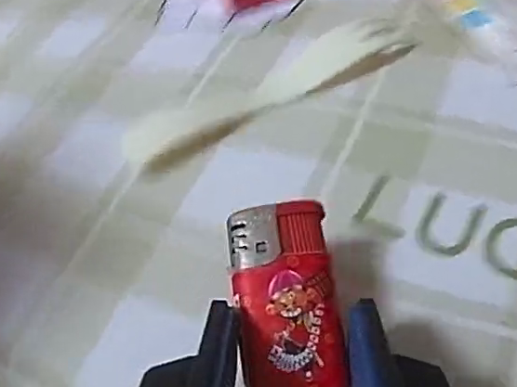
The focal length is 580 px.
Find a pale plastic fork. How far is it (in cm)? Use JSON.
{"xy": [355, 47], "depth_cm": 21.7}
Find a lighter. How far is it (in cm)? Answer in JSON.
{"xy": [293, 357], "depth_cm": 11.9}
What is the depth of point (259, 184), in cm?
17.9
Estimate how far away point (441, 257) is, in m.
0.151
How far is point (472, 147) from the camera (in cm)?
17.5
